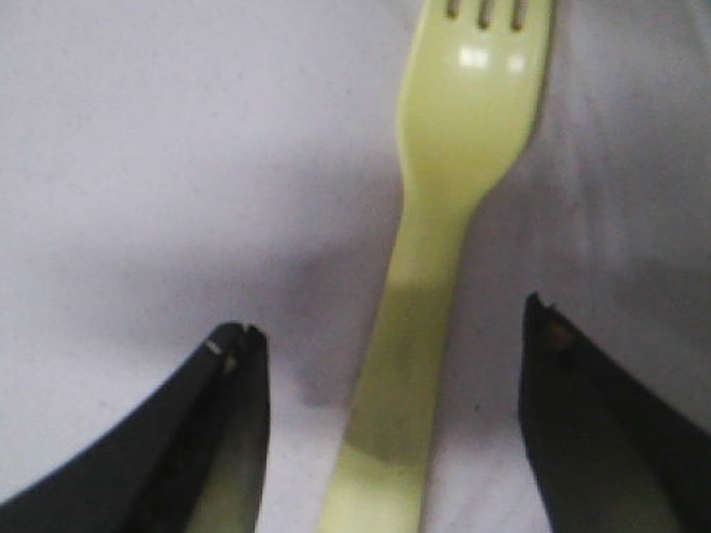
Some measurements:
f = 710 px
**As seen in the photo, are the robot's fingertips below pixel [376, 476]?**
no

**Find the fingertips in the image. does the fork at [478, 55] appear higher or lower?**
higher

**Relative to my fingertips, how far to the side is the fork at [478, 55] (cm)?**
1.5 to the right

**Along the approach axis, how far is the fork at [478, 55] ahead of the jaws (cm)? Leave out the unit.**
3.0

